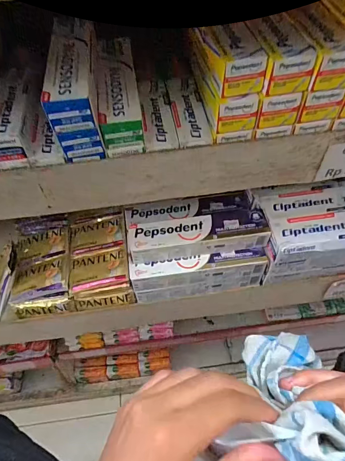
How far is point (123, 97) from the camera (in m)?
0.381
